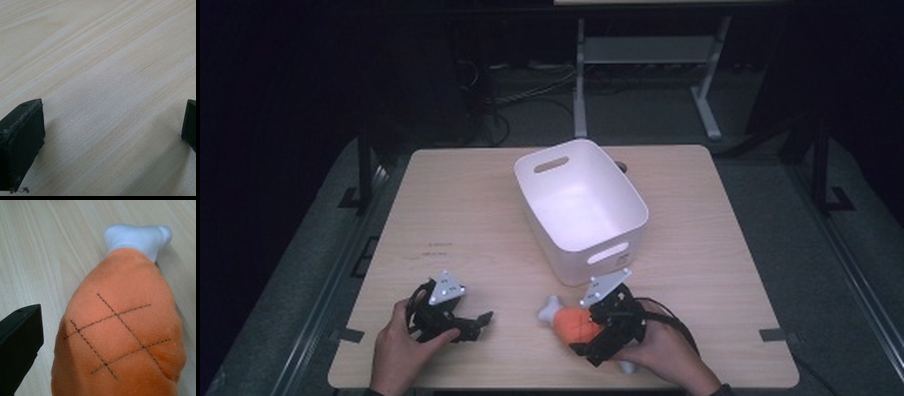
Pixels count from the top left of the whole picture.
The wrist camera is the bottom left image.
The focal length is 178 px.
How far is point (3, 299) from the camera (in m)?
0.155
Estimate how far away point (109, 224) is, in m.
0.174
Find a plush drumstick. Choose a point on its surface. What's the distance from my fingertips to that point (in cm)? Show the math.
Where the fingertips would meet: pixel (120, 308), depth ≈ 11.2 cm
Plush drumstick: pixel (122, 335), depth ≈ 8.8 cm
Ahead = object depth − fingertip depth = 8.8 − 11.2 = -2.4 cm
Right of the fingertips ≈ -0.1 cm
Down from the fingertips ≈ 1.2 cm
Distance = √(ahead² + right² + down²) = √((-2.4)² + (-0.1)² + 1.2²) = 2.7 cm
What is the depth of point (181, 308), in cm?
14.1
